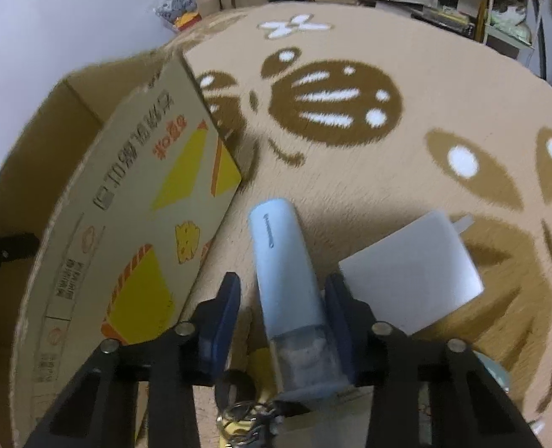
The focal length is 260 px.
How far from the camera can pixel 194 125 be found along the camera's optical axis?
122 mm

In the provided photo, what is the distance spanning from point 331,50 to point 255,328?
10.60 inches

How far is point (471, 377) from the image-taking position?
5.1 cm

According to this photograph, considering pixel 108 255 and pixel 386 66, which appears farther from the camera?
pixel 386 66

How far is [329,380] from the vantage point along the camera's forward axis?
0.08 meters

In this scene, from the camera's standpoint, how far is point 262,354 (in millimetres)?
136

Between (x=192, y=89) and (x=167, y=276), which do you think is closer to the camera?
(x=192, y=89)

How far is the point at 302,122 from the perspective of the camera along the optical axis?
193 millimetres

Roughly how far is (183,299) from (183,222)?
53 mm

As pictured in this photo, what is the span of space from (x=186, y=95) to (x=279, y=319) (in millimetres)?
111

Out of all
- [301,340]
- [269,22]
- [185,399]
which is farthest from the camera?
[269,22]

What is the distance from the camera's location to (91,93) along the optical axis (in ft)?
0.48

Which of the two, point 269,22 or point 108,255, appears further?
point 269,22

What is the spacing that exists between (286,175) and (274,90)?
95 mm

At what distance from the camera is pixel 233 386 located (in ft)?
0.41

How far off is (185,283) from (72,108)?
0.18m

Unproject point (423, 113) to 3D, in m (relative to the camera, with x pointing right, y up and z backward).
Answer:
(0.120, 0.088, -0.172)

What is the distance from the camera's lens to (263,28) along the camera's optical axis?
11.45 inches

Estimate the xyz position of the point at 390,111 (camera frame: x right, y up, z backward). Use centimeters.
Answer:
(9.2, 9.0, -17.9)

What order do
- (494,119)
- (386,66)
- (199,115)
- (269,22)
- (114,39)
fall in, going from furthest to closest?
(114,39) → (269,22) → (386,66) → (494,119) → (199,115)

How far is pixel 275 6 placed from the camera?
0.35 meters

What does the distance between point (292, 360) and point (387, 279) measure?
0.06 m

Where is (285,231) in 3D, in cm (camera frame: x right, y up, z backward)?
(0.5, -0.4, -13.1)
